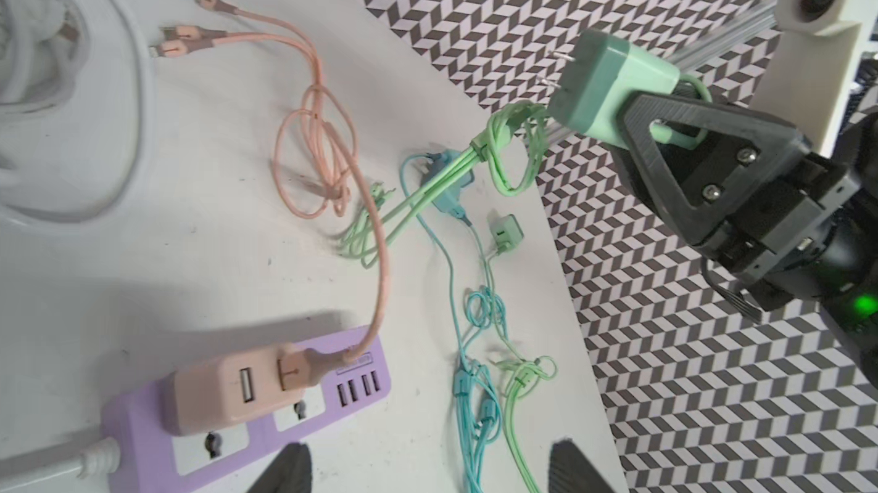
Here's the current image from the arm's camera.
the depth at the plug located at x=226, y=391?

16.3 centimeters.

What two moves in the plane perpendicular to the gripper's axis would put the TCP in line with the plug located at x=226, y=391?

Left by 7.6 centimeters and down by 3.9 centimeters.

